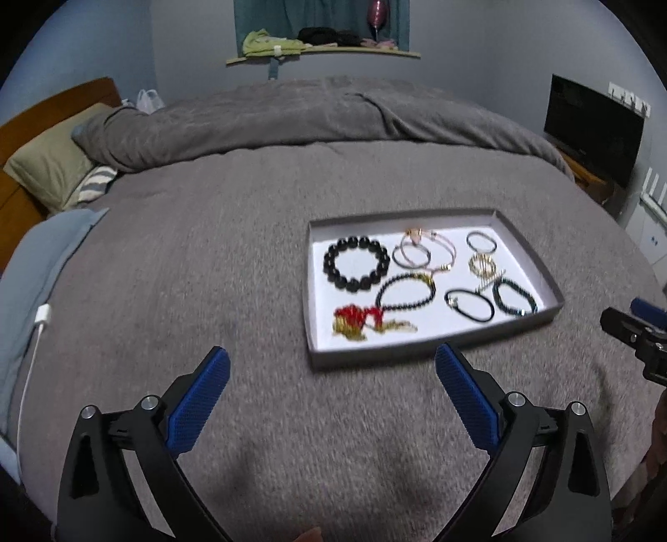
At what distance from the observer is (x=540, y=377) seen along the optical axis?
7.32 inches

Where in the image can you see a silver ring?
(411, 257)

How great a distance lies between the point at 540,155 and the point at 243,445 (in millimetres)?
1090

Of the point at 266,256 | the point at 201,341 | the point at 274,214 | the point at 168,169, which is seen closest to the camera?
the point at 201,341

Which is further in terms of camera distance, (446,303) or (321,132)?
(321,132)

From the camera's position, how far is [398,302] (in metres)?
0.275

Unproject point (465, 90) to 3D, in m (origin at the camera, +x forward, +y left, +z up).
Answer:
(1.727, -1.245, 1.757)

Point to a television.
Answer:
(592, 125)

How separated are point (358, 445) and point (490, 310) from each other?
0.663 ft

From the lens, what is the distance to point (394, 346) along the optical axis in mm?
204

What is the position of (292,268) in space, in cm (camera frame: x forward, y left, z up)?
(32.0, 5.2, 0.9)

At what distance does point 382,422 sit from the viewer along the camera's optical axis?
0.610ft

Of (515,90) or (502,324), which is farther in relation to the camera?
(515,90)

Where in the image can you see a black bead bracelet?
[355, 268]

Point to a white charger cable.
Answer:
(36,342)

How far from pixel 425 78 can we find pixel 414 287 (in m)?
2.367

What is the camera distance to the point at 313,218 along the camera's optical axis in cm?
39.1

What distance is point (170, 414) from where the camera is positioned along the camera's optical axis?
6.1 centimetres

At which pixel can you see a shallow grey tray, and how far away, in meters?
(429,350), 0.217 meters

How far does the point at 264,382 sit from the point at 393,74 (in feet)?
7.872

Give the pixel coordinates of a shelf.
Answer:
(325,50)

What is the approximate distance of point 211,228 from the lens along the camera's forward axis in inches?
15.26

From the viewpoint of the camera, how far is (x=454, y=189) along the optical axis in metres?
0.445
